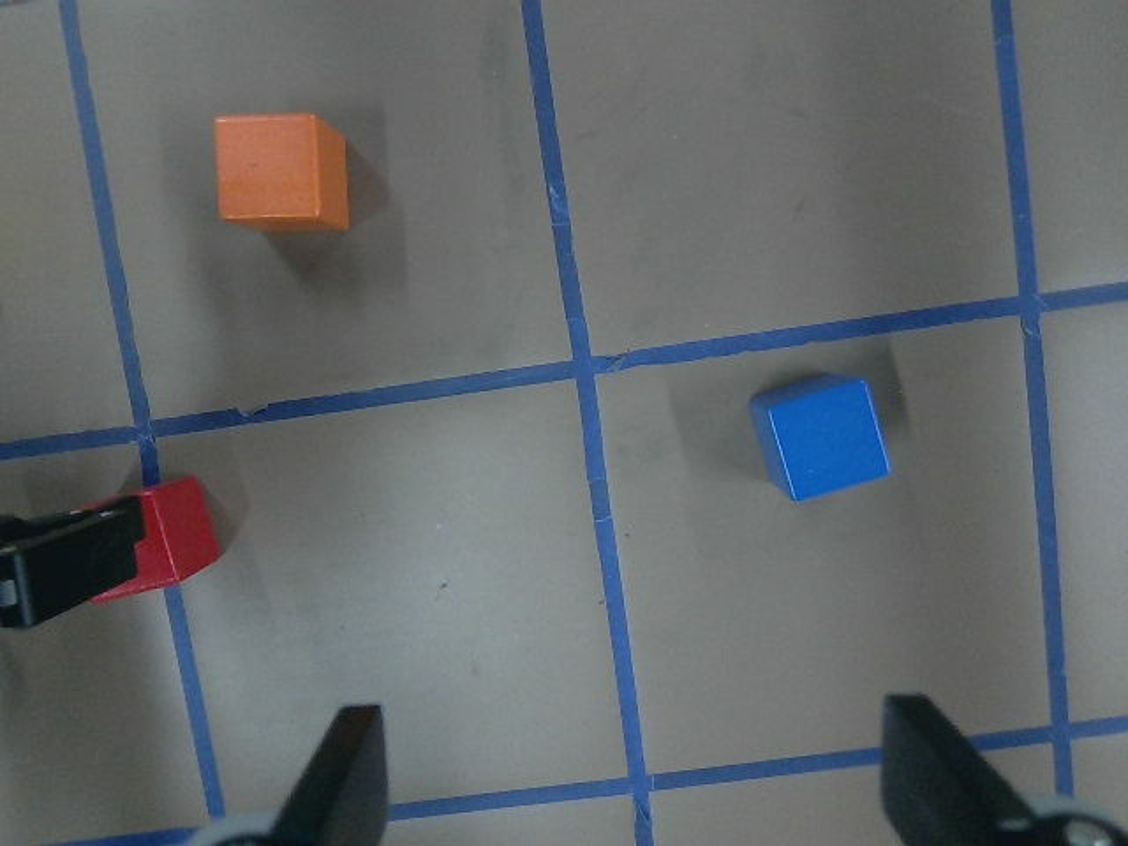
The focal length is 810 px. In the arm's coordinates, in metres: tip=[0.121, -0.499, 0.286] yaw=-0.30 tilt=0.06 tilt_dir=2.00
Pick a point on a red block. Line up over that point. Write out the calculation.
Red block: pixel (178, 547)
Spot straight below the gripper: (613, 504)
Offset right in the picture ≈ -0.223 m
Offset up in the picture ≈ -0.013 m
Picture right, in the arm's axes = (cos(yaw), sin(yaw)) = (cos(-0.30), sin(-0.30)) = (0.955, -0.296)
Picture up, in the arm's axes = (-sin(yaw), cos(yaw)) = (0.296, 0.955)
Move = offset right × picture right + offset up × picture up = -0.223 × (0.955, -0.296) + (-0.013) × (0.296, 0.955) = (-0.217, 0.054) m
New position = tip + move = (0.121, -0.499) + (-0.217, 0.054) = (-0.096, -0.445) m
Length of the move = √((-0.217)² + 0.054²) = 0.224 m
Lined up to begin with (within 0.02 m)? 0.224 ≥ 0.02, so no
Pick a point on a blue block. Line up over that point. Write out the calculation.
Blue block: pixel (816, 423)
Spot straight below the gripper: (613, 504)
Offset right in the picture ≈ 0.098 m
Offset up in the picture ≈ 0.046 m
Picture right, in the arm's axes = (cos(yaw), sin(yaw)) = (cos(-0.30), sin(-0.30)) = (0.955, -0.296)
Picture up, in the arm's axes = (-sin(yaw), cos(yaw)) = (0.296, 0.955)
Move = offset right × picture right + offset up × picture up = 0.098 × (0.955, -0.296) + 0.046 × (0.296, 0.955) = (0.107, 0.015) m
New position = tip + move = (0.121, -0.499) + (0.107, 0.015) = (0.228, -0.484) m
Length of the move = √(0.107² + 0.015²) = 0.108 m
Lined up to begin with (within 0.02 m)? 0.108 ≥ 0.02, so no
